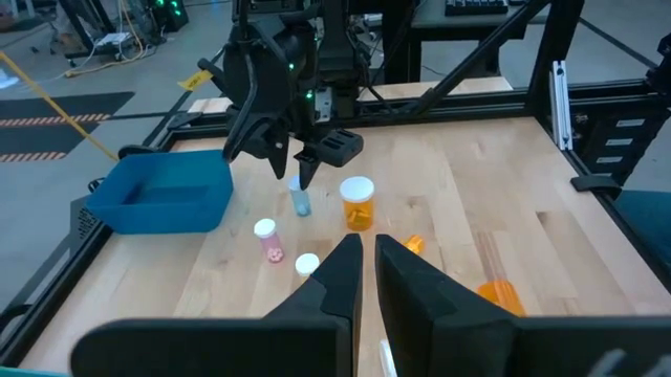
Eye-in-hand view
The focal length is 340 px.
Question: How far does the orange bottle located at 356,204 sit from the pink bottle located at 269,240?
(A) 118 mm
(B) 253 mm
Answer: A

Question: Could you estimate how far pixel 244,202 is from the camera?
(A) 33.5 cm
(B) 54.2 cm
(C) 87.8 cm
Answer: B

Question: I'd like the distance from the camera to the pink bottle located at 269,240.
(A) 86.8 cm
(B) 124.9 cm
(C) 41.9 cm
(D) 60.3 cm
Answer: C

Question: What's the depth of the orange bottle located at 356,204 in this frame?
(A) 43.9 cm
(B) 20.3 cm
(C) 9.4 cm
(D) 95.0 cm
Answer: A

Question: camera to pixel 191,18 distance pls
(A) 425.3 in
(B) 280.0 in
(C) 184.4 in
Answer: C

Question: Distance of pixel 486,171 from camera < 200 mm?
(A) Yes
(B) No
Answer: B

